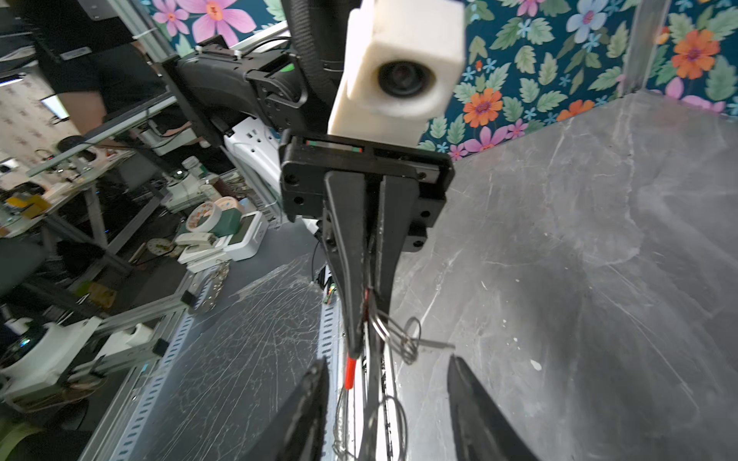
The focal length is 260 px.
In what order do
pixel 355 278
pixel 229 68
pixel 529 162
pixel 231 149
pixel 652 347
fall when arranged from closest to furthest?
1. pixel 355 278
2. pixel 229 68
3. pixel 652 347
4. pixel 231 149
5. pixel 529 162

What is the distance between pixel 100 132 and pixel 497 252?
931 millimetres

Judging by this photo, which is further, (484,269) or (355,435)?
(484,269)

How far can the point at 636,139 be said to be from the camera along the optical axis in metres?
0.53

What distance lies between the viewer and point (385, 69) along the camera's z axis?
3.19 inches

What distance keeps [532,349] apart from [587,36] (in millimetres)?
694

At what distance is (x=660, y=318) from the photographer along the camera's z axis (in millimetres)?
321

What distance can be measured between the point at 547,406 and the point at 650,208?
0.35m

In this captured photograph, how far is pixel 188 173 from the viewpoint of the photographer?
1.11m

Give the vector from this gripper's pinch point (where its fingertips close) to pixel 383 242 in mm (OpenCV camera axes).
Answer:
(-1, -41, 30)

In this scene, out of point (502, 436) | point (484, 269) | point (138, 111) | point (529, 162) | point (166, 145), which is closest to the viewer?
point (502, 436)

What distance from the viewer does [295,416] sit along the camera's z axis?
0.214ft

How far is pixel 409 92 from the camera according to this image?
91 mm

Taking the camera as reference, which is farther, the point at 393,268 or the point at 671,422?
the point at 671,422

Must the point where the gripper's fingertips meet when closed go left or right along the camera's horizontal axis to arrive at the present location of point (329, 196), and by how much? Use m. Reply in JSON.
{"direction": "left", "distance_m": 0.027}

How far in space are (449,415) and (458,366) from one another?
0.31m

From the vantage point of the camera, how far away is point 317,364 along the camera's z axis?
0.282ft

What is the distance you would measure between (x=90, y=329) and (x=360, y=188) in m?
0.95

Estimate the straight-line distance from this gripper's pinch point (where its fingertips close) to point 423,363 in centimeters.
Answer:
32.4

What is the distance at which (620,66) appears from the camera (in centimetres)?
66.1

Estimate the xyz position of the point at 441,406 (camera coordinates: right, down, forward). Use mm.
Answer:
(70, 225, 336)

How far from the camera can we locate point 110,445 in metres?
0.46

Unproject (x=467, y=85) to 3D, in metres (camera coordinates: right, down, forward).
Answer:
(0.205, -0.325, 0.659)

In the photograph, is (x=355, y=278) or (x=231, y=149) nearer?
(x=355, y=278)

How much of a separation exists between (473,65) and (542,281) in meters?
0.50

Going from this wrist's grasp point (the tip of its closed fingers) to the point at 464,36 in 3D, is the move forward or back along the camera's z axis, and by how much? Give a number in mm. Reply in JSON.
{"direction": "back", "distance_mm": 18}

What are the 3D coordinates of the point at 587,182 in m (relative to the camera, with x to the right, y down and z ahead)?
(0.385, -0.071, 0.499)
